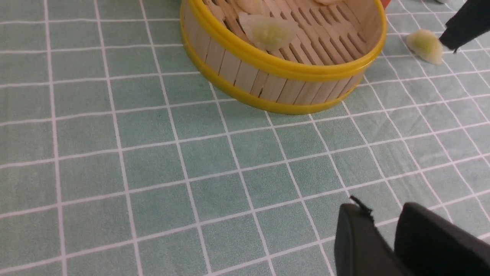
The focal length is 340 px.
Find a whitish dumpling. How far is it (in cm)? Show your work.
Location: (271, 32)
Edges: (242, 29), (293, 38)
Apparent size = √((293 − 242)² + (38 − 29)²) = 52 px
Real size ≈ 5.6 cm
Depth = focal length × real size / apparent size = 340 × 5.6 / 52 = 36.6 cm
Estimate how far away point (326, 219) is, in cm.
30.8
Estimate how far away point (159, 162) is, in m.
0.294
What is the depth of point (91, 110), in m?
0.303
